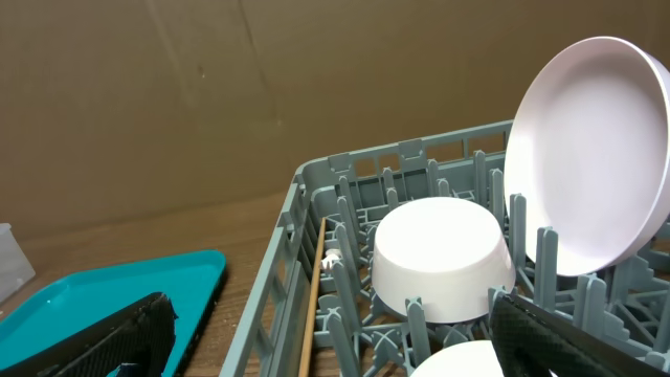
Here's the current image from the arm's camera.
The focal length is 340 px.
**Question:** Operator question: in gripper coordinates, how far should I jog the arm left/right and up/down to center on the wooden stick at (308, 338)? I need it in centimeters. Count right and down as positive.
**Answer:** (-2.1, 16.9)

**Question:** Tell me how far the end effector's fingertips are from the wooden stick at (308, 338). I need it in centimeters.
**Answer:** 22.0

